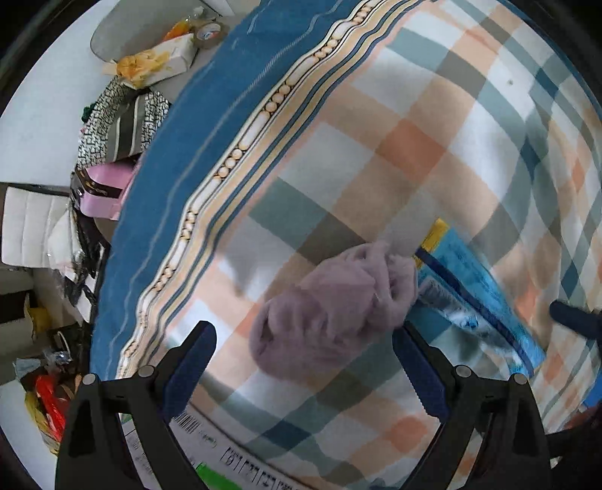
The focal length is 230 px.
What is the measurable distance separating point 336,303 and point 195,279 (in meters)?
0.107

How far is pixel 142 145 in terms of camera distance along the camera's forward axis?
55.6 centimetres

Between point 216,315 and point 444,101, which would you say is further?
point 216,315

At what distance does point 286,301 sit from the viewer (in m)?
0.097

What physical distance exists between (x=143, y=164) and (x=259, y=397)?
21.6cm

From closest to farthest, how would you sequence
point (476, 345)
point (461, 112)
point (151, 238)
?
point (461, 112) → point (476, 345) → point (151, 238)

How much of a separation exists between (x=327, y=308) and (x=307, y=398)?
9.3 cm

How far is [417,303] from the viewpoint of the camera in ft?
0.385

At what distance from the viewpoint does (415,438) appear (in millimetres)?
120

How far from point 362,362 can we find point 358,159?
4.64 inches

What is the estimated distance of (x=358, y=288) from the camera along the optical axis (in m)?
0.087

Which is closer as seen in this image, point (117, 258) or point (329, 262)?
point (329, 262)

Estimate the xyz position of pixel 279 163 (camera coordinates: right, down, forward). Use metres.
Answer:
(-0.014, -0.054, 0.125)

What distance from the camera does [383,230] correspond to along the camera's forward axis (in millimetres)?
115

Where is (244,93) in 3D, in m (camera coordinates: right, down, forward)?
(-0.040, -0.111, 0.125)

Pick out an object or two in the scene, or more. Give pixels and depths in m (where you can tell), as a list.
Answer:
- long blue plastic packet (478,298): 0.099 m
- tissue box (166,60)
- plaid blanket (414,151): 0.103 m
- pink case (102,189)
- printed cardboard box (211,452)
- crumpled mauve fleece cloth (331,305): 0.087 m

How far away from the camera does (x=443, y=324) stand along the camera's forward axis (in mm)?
114

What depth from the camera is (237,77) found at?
126 millimetres
